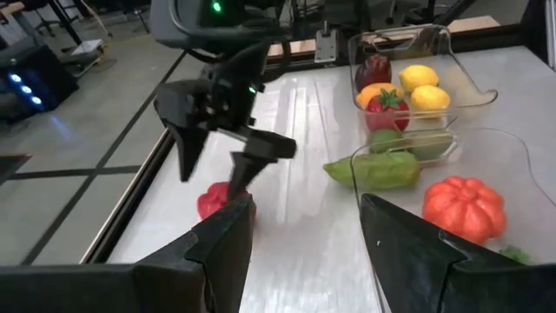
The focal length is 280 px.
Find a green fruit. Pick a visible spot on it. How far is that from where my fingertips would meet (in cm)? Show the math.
Where the fingertips would meet: pixel (306, 208), depth ≈ 11.0 cm
Green fruit: pixel (383, 138), depth ≈ 39.7 cm
Ahead = object depth - fingertip depth = 39.7 - 11.0 = 28.7 cm
Right of the fingertips ≈ 13.5 cm
Down from the fingertips ≈ -4.8 cm
Distance = sqrt(ahead^2 + right^2 + down^2) = sqrt(28.7^2 + 13.5^2 + (-4.8)^2) = 32.1 cm
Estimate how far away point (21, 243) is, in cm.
155.4
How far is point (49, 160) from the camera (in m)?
2.09
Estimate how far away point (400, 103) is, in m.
0.43
